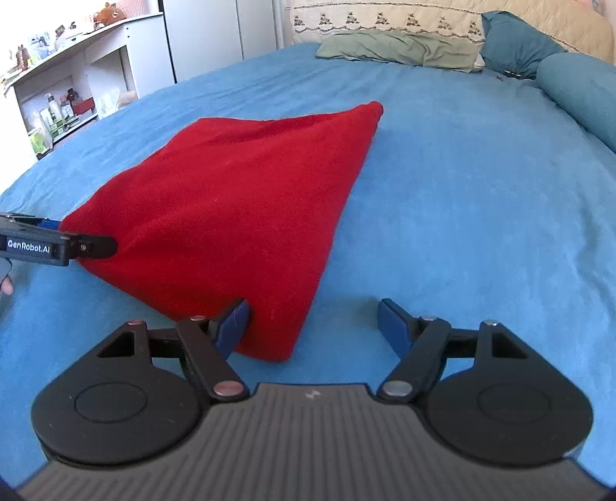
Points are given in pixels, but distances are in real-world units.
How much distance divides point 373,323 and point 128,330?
0.400 ft

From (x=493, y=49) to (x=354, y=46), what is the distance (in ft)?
2.31

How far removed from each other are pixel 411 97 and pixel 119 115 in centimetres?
69.7

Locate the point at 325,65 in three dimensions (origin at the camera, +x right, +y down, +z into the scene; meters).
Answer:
(0.039, -0.587, 0.826)

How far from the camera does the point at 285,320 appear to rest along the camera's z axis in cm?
12.7

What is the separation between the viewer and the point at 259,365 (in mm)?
126

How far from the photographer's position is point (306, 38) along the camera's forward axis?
54.63 inches

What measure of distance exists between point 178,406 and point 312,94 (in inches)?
22.65

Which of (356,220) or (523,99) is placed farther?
(523,99)

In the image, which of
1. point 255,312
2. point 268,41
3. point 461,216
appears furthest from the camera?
point 268,41

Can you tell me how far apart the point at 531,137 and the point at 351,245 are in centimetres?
41.2

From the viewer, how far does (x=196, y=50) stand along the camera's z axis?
1.01 metres

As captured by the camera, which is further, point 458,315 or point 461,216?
point 461,216

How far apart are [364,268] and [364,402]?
13.0 centimetres

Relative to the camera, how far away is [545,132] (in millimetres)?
374

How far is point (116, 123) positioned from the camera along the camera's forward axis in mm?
522

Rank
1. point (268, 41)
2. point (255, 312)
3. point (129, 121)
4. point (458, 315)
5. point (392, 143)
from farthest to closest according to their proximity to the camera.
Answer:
point (268, 41) → point (129, 121) → point (392, 143) → point (458, 315) → point (255, 312)

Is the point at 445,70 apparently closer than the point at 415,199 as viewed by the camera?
No

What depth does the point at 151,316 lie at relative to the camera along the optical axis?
0.14 m

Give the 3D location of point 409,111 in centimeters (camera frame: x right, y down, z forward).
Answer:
(15.8, -21.6, 42.1)

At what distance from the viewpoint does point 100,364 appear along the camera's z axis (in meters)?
0.06

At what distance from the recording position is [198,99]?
0.58 metres

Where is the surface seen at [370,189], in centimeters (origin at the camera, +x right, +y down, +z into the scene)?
(4.9, -4.6, 24.4)
